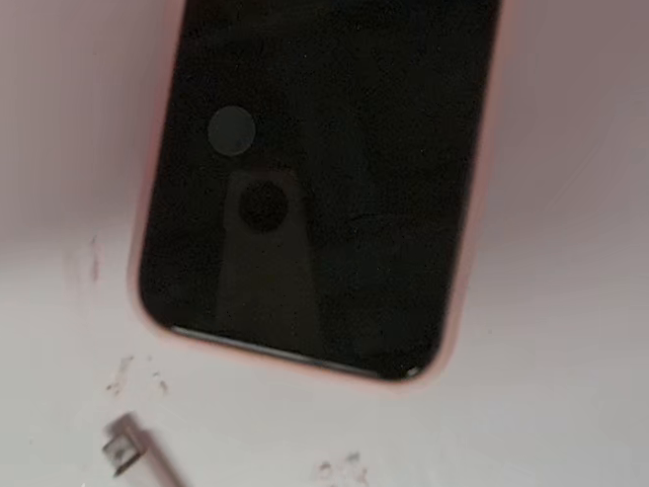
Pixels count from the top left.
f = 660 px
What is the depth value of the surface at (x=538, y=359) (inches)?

6.8 inches

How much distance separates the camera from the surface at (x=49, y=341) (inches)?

6.4 inches

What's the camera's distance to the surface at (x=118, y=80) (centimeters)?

16.1 centimeters

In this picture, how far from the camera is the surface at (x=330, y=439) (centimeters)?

17.0 centimeters

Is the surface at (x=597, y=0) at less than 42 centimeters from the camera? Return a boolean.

true

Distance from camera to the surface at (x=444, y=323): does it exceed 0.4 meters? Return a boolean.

false

